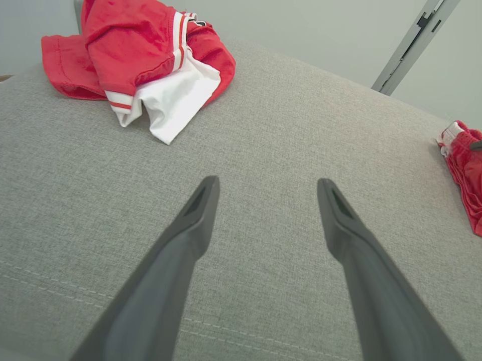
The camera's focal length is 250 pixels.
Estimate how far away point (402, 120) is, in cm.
40.7
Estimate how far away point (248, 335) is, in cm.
17.0
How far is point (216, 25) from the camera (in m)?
0.782
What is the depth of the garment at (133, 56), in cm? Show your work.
Actual size ≈ 15.2 cm
Edge pixels: (81, 28), (212, 99)
Apparent size = √((212 − 81)² + (99 − 28)²) = 149 px
Distance from the camera = focal length × actual size / apparent size = 250 × 15.2 / 149 = 25.5 cm
